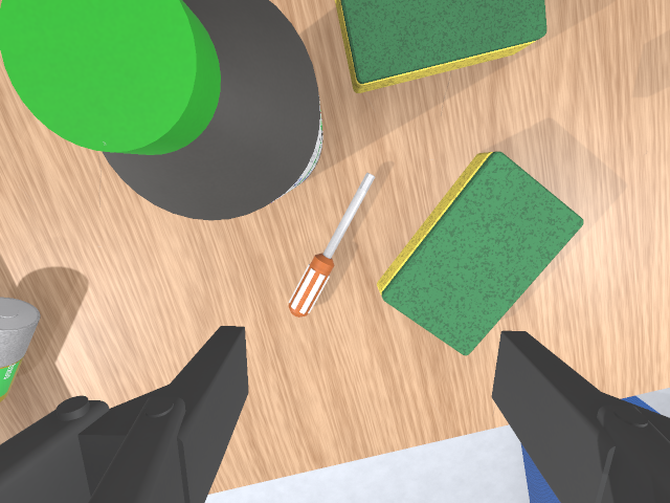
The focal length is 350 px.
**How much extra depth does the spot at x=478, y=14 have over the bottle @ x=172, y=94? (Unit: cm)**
About 10.9cm.

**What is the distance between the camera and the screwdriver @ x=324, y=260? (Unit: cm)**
About 20.9cm.

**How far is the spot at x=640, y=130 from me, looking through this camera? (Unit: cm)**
About 20.8cm.

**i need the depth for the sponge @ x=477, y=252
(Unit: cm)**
About 19.7cm.

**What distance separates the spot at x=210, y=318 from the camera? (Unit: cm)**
About 23.0cm.

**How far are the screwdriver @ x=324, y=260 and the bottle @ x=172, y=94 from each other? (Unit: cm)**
About 15.7cm.

